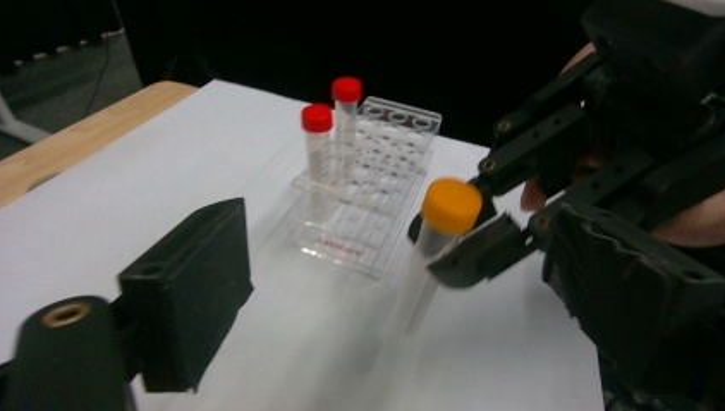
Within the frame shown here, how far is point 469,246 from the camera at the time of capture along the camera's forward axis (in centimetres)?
14.6

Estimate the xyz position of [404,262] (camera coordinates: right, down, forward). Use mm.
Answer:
(36, 49, 320)

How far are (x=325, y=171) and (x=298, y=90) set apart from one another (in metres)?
1.018

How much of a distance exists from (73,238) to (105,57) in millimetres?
2133

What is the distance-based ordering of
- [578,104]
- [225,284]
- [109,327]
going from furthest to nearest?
1. [578,104]
2. [225,284]
3. [109,327]

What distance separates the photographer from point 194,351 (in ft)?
0.250

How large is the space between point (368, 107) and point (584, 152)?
0.745ft

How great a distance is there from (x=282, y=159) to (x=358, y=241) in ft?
0.534

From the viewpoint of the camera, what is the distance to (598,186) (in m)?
0.139

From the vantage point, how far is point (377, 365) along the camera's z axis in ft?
0.825

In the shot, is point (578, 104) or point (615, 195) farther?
point (578, 104)

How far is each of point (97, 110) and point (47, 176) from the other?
1450 mm

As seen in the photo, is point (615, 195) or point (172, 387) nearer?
point (172, 387)

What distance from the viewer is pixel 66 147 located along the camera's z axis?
425 mm

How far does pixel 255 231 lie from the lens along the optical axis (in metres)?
0.331

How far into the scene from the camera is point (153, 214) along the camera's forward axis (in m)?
0.334

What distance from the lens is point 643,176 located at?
0.134 meters

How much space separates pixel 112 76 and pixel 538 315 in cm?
213.7

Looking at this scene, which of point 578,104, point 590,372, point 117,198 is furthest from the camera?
point 117,198

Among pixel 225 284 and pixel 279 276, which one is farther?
pixel 279 276

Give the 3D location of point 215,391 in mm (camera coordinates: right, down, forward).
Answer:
(-91, 116, 230)

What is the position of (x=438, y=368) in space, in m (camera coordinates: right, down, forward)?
(0.052, 0.112, 0.253)

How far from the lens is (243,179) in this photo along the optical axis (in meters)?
0.382
